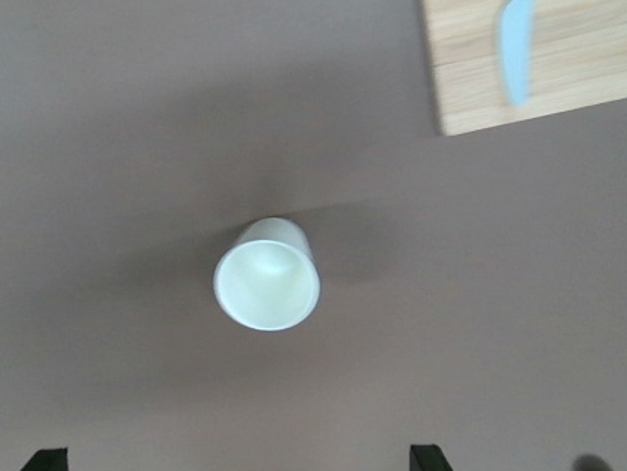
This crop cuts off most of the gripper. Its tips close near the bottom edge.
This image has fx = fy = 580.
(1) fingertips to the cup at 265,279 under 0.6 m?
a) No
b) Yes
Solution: b
